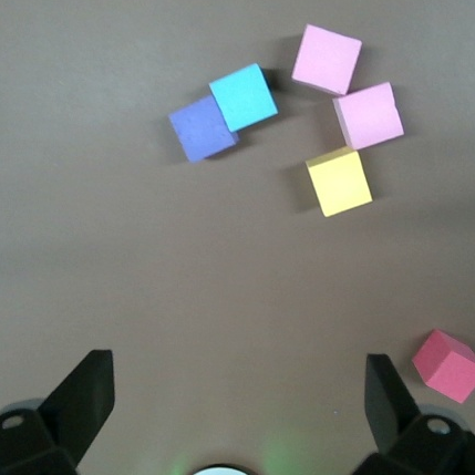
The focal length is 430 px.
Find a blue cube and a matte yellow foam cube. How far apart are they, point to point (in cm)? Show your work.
Blue cube: pixel (243, 93), depth ≈ 48.7 cm
Matte yellow foam cube: pixel (338, 176), depth ≈ 50.7 cm
Offset in the image plane ≈ 14.5 cm
Depth offset = 50.7 - 48.7 = 2.0 cm
Straight-line distance = √(offset in the image plane² + depth offset²) = √(14.5² + 2.0²) = 14.6 cm
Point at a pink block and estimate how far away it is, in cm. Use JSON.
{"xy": [448, 367], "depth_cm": 56.1}
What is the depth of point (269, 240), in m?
0.591
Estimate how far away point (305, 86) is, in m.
0.541
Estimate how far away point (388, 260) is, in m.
0.592
